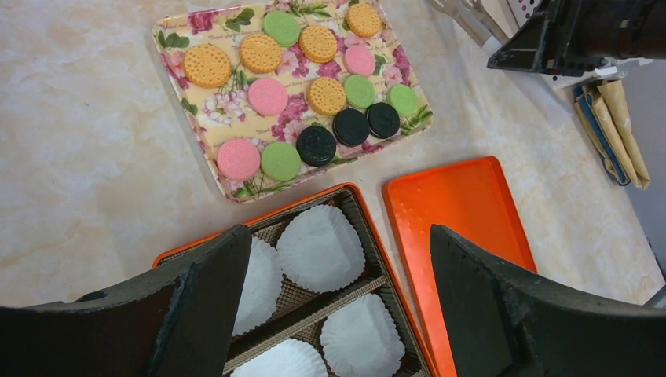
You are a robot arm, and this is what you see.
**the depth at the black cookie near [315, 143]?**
Looking through the camera, the black cookie near [315, 143] is about 0.38m away.

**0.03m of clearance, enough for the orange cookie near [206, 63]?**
no

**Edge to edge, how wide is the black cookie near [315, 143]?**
A gripper closing on the black cookie near [315, 143] needs an opening of about 0.05m.

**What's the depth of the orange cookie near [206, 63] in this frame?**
Measured from the camera, the orange cookie near [206, 63] is 0.36m away.

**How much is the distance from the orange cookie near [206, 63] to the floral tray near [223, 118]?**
The real-world distance between the orange cookie near [206, 63] and the floral tray near [223, 118] is approximately 0.06m.

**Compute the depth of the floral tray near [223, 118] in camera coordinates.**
The floral tray near [223, 118] lies at roughly 0.36m from the camera.

